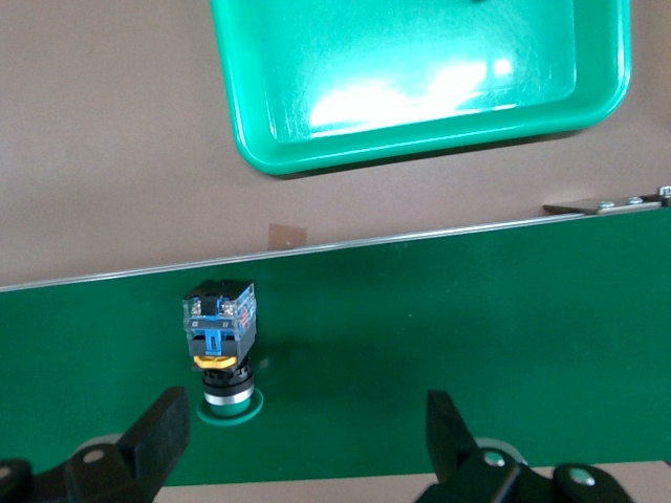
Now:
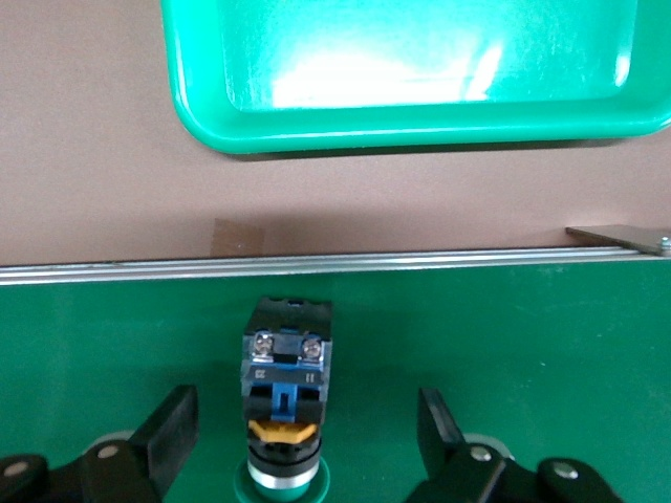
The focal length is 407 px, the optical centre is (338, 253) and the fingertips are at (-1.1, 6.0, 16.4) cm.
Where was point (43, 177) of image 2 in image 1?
[146, 206]
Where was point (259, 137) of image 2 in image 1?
[296, 161]
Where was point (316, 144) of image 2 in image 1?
[337, 161]
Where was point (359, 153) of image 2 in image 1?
[371, 164]
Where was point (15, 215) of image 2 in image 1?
[127, 234]
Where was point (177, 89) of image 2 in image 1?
[237, 133]
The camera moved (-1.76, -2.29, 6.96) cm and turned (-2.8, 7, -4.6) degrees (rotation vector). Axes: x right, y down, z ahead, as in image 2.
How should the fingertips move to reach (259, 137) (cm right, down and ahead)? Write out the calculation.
Match in image 1: (296, 161)
Lens distortion: small
Corrected for the turn = (296, 161) rotated by (2.8, -7, 4.6) degrees = (253, 133)
Shift in x = 253 - 259 = -6 px, too small to triangulate
Estimated depth ~ 19.6 cm
Right of the camera = (x - centre x) * depth / focal length = (259 - 338) * 19.6 / 407 = -3.8 cm
Down from the camera = (y - centre y) * depth / focal length = (137 - 253) * 19.6 / 407 = -5.6 cm
Offset = (right, down, depth) - fingertips = (-3.8, -5.6, 19.6) - (-1.1, 6.0, 16.4) = (-2.7, -11.6, 3.2) cm
If I closed now, would that point be between the fingertips? no
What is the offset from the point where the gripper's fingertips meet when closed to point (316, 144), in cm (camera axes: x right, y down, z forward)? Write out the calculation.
Match in image 1: (337, 161)
Lens distortion: small
Corrected for the turn = (337, 161) rotated by (2.8, -7, 4.6) degrees = (295, 137)
Shift in x = 295 - 316 = -21 px
Pixels from centre = 295 - 338 = -43 px
Depth = (focal length * move right - pixels from centre * move ahead) / shift = (407 * (-1.76) - (-43) * 6.96) / (-21) = (-716.32 - (-299.28)) / (-21) = -417.04 / (-21) = 19.9 cm
Right of the camera = (x - centre x) * depth / focal length = (316 - 338) * 19.9 / 407 = -1.1 cm
Down from the camera = (y - centre y) * depth / focal length = (144 - 253) * 19.9 / 407 = -5.3 cm
Offset = (right, down, depth) - fingertips = (-1.1, -5.3, 19.9) - (-1.1, 6.0, 16.4) = (0.0, -11.3, 3.5) cm
If I closed now, would that point be between the fingertips? no
